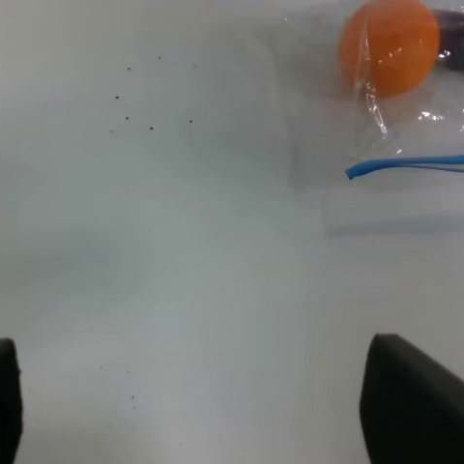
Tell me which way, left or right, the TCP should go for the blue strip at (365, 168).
Right.

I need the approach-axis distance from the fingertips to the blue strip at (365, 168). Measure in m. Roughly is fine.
0.37 m.

